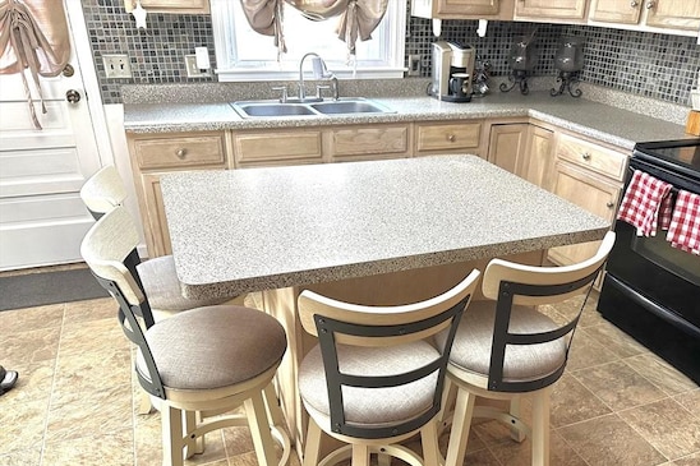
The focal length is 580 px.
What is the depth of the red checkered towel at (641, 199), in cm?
252.7
